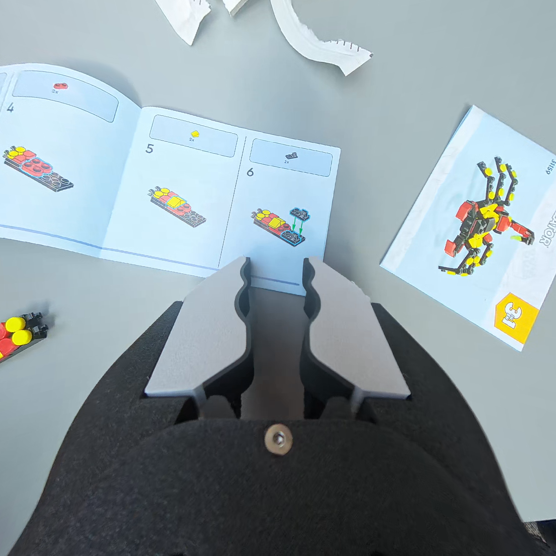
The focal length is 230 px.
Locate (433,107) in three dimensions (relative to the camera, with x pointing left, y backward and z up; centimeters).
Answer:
(-11.2, -16.7, 12.2)

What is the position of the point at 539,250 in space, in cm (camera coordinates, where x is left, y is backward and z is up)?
(-17.6, -15.7, 1.8)

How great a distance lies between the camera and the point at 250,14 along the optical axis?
16.8 centimetres

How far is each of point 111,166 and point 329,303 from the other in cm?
15.3

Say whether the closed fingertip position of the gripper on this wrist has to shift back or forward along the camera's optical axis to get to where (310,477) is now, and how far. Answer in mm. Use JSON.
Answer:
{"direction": "back", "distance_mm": 99}

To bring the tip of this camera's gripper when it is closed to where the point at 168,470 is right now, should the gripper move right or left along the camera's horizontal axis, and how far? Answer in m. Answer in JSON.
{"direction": "left", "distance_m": 0.020}

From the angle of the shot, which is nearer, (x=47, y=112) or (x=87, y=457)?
(x=87, y=457)

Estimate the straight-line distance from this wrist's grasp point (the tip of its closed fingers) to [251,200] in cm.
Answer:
4.4

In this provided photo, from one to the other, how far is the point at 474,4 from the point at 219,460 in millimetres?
324

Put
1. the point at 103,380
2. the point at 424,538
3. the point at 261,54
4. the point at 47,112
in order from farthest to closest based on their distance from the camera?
the point at 261,54 > the point at 47,112 > the point at 103,380 > the point at 424,538

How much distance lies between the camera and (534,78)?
0.570 ft

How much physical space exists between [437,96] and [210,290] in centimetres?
20.9

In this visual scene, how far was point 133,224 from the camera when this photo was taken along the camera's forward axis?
0.475 ft

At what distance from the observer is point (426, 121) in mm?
165

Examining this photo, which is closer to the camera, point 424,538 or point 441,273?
point 424,538

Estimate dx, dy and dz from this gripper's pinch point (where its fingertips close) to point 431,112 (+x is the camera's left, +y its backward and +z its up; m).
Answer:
(-0.110, -0.023, 0.108)

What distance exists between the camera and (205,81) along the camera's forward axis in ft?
0.526

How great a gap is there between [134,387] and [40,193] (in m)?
0.133

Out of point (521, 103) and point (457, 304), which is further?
point (521, 103)

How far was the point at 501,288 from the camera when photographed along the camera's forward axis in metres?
0.152

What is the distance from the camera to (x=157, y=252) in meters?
0.144

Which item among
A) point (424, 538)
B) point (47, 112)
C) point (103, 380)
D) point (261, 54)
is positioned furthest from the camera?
point (261, 54)

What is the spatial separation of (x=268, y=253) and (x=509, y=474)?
0.195 meters

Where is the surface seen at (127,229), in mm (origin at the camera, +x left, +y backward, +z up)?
(93, -144, 30)

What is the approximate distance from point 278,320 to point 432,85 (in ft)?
0.661

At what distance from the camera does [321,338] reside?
7.7 cm

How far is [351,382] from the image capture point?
0.064 metres
